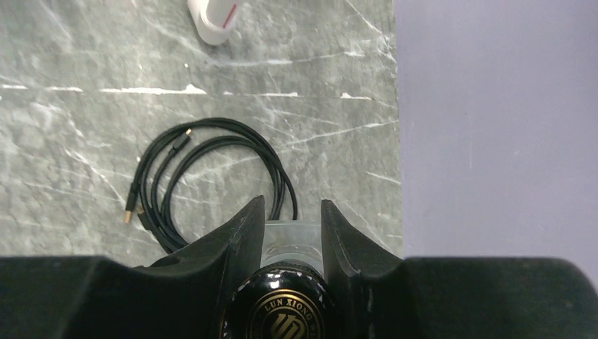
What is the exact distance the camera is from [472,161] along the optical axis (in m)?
0.361

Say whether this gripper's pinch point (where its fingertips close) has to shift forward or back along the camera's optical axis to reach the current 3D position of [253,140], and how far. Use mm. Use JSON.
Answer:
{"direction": "forward", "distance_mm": 205}

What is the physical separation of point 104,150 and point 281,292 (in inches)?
11.55

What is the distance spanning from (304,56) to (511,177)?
27.3 centimetres

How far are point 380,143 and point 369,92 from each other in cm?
7.2

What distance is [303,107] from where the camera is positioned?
387 millimetres

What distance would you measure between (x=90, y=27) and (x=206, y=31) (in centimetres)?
10.9

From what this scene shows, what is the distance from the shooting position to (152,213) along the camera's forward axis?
312 mm

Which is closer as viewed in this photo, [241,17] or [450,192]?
[241,17]

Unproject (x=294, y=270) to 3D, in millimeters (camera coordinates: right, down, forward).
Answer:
(-3, 28, 85)

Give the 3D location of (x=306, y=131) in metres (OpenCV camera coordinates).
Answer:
(0.002, -0.046, 0.389)

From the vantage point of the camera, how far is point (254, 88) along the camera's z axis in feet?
1.180

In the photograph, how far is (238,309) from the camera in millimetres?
82

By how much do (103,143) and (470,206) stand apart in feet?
1.342

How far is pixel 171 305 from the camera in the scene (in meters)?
0.048

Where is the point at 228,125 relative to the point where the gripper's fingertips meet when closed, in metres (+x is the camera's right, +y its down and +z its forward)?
(-0.080, -0.066, 0.193)

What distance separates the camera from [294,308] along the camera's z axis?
0.263ft

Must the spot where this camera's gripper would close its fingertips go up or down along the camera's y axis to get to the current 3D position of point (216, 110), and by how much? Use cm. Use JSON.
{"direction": "up", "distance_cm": 8.3}

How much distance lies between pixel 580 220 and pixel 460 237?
12.9 cm

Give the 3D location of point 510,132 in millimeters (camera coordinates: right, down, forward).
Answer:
(217, -37, 320)

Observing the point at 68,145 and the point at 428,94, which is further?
the point at 428,94

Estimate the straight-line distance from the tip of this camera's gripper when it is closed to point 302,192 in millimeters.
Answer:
241

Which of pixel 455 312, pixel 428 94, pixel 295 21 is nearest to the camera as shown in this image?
pixel 455 312

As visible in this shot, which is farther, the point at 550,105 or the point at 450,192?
the point at 450,192

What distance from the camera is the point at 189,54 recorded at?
0.329m

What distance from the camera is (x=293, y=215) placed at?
15.02 inches

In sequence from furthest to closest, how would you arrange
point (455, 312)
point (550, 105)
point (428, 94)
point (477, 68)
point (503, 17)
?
1. point (428, 94)
2. point (477, 68)
3. point (503, 17)
4. point (550, 105)
5. point (455, 312)
